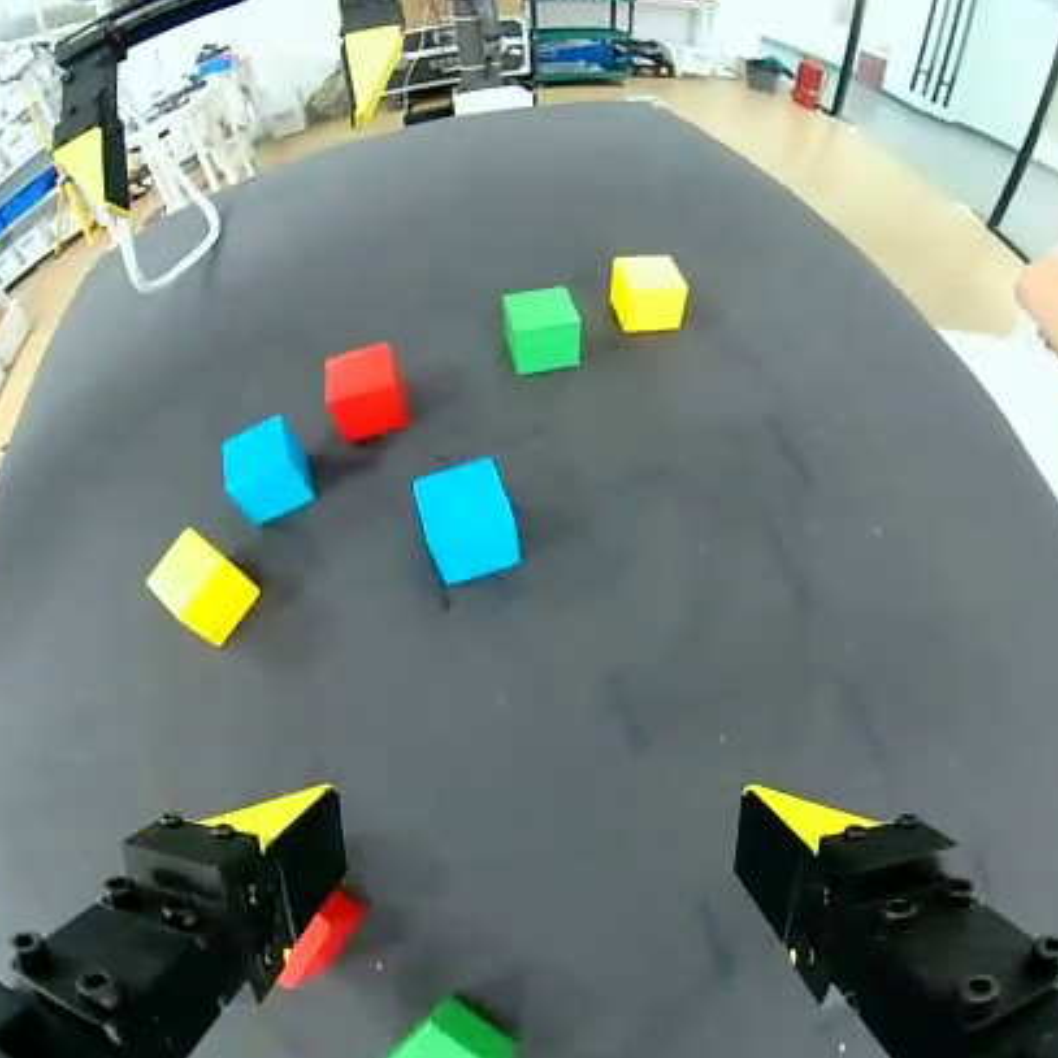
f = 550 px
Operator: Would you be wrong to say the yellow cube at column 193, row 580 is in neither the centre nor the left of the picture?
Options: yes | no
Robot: yes
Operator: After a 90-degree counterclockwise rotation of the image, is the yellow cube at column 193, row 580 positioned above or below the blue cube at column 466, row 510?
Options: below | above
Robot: below
